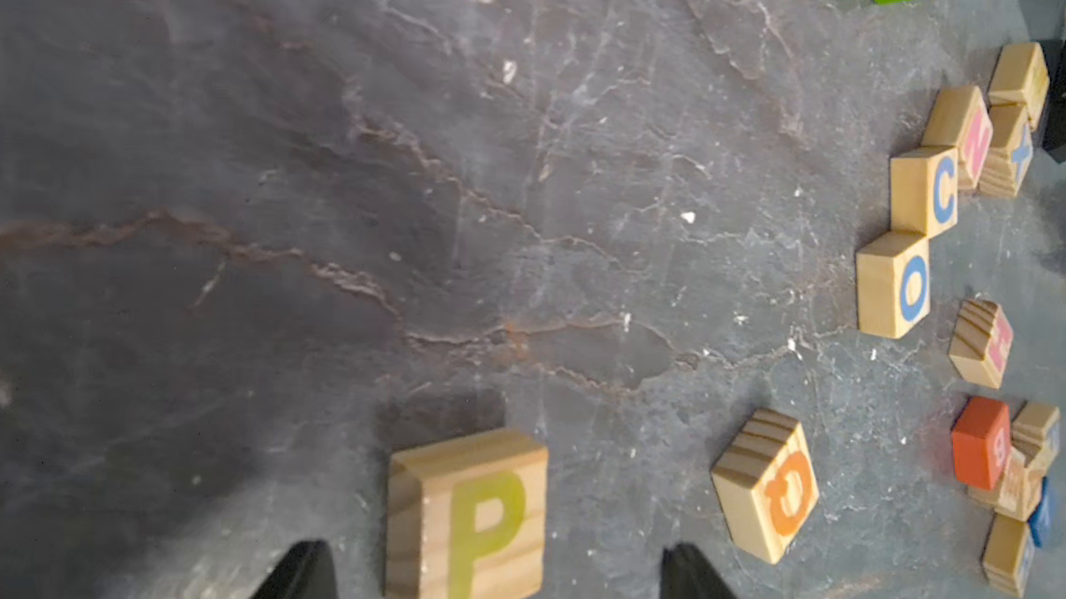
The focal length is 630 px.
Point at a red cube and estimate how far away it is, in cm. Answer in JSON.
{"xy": [983, 425], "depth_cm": 30.1}
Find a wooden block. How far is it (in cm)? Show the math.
Position in the image: (467, 488)
Edge pixels: (388, 532), (543, 537)
Apparent size = sqrt((543 - 388)^2 + (537 - 532)^2) = 155 px
Physical size: about 3.2 cm
Depth = focal length * physical size / apparent size = 630 * 3.2 / 155 = 13.0 cm
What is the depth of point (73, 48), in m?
0.091
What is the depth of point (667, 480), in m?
0.178
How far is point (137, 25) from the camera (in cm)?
9.5
